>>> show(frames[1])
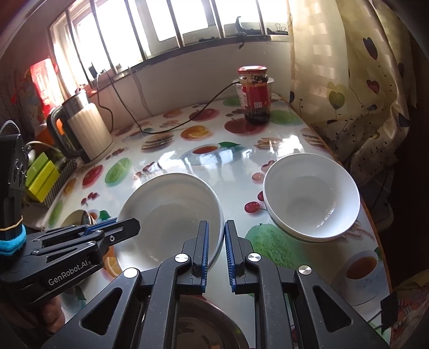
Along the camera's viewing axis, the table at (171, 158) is 339 mm out.
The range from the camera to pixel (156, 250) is 155 mm.
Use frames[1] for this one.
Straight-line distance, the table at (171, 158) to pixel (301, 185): 256 mm.
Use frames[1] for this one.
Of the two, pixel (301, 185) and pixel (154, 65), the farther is pixel (154, 65).
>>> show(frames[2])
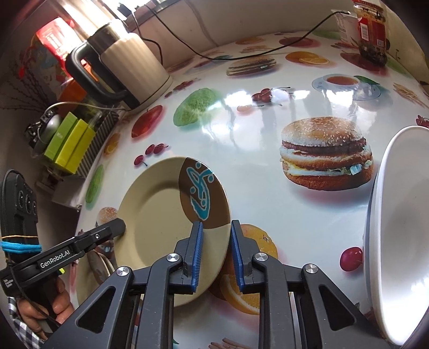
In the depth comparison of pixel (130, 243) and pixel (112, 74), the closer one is pixel (130, 243).
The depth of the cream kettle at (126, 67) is 241 mm.
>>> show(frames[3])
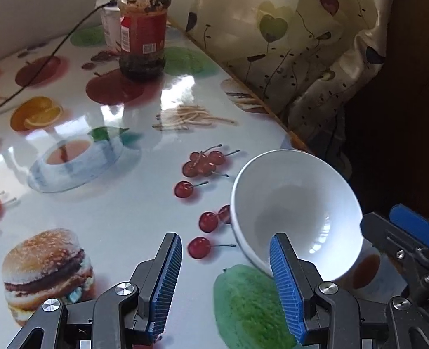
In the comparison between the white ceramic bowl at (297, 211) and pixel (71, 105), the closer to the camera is the white ceramic bowl at (297, 211).
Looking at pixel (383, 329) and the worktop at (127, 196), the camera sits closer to pixel (383, 329).
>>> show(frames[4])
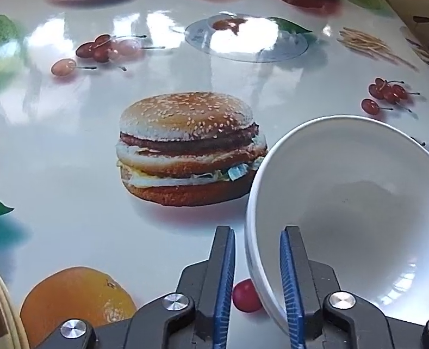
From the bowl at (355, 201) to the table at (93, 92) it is 175 mm.
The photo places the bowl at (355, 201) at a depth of 148 mm.
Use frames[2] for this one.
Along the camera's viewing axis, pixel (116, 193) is 232 mm out.
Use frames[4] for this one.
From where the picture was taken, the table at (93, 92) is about 211 mm away.
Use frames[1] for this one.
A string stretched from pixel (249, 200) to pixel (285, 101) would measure 403 mm.
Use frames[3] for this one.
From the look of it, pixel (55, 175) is 219 mm from the camera.
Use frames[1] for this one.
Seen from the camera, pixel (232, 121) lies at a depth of 399 mm.
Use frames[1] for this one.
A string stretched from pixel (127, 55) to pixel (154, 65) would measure 136 mm.
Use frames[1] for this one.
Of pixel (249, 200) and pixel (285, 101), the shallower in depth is pixel (249, 200).
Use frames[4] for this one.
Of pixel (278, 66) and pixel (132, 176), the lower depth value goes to pixel (132, 176).
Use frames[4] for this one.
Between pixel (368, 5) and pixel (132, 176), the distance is 359 mm.
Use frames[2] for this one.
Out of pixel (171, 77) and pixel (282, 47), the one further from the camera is pixel (171, 77).
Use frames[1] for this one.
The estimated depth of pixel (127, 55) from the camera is 412 mm.
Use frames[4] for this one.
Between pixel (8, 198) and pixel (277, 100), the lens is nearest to pixel (8, 198).
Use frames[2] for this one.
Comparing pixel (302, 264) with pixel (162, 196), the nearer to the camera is pixel (302, 264).
